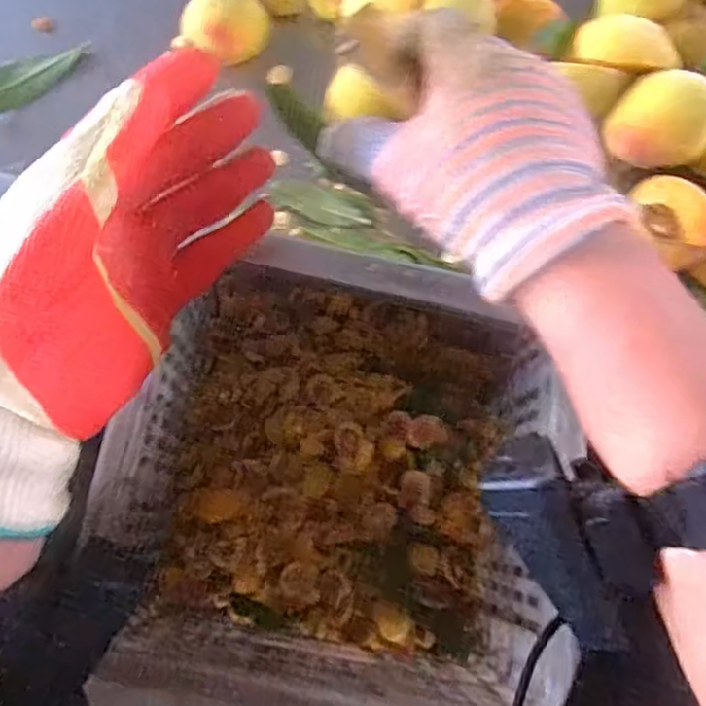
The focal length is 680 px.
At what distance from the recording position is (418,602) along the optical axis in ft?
2.282

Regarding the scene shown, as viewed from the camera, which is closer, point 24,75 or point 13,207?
point 13,207

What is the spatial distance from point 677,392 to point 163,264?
223 millimetres

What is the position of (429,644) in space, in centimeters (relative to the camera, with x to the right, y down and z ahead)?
(6.7, 26.5, 68.9)

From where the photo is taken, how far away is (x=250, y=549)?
69.2 cm

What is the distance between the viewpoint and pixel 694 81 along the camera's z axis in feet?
1.264

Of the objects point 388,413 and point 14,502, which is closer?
point 14,502

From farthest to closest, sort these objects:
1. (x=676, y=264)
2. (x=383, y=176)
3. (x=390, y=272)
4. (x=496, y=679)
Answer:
(x=496, y=679), (x=676, y=264), (x=390, y=272), (x=383, y=176)

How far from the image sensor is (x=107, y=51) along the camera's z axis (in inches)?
18.27

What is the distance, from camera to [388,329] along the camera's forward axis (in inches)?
31.23

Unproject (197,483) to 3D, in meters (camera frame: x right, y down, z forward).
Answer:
(-0.161, 0.131, 0.708)

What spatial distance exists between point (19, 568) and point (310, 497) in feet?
1.432

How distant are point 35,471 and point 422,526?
498mm

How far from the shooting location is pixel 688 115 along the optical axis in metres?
0.394

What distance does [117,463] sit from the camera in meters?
0.517

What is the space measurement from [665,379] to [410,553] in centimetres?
50.2

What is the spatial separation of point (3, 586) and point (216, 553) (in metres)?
0.453

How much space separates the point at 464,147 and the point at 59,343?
0.561 feet

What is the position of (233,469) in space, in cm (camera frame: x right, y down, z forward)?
(-12.6, 11.7, 72.0)

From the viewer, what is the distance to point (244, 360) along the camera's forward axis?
0.769m

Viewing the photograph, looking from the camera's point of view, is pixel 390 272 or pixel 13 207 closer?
pixel 13 207

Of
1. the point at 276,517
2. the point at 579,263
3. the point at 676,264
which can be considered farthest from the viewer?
the point at 276,517

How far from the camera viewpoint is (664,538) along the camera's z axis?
24.6 centimetres
